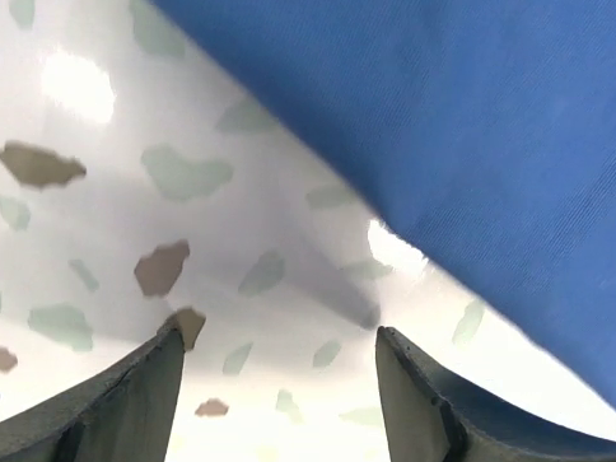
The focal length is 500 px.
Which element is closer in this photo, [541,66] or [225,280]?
[541,66]

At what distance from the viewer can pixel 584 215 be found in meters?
0.141

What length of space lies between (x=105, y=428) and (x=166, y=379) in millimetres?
40

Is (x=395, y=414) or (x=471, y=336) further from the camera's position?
(x=471, y=336)

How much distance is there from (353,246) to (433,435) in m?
0.064

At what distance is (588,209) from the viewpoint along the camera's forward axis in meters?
0.141

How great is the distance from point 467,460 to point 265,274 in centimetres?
8.3

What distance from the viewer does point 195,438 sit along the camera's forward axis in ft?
0.557

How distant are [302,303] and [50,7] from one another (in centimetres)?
9.6

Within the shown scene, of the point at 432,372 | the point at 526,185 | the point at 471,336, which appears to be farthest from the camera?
the point at 471,336

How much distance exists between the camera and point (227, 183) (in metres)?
0.127

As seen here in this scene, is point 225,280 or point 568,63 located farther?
point 225,280

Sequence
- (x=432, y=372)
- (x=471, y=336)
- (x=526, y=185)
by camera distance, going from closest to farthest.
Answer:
(x=432, y=372) < (x=526, y=185) < (x=471, y=336)

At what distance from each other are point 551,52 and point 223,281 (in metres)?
0.102

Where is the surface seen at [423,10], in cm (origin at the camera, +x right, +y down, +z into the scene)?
(2.6, -4.9, 11.2)

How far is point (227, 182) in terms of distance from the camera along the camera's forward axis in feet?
0.417

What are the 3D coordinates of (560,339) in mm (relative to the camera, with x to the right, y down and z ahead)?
(84, 36, 163)

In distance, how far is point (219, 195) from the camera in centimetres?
12.8

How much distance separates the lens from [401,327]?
156 mm

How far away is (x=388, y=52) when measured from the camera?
0.377ft

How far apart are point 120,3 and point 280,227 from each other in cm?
6.4

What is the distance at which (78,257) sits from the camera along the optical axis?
0.434 feet

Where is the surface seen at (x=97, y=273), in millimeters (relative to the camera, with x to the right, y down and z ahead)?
(-58, 12, 135)
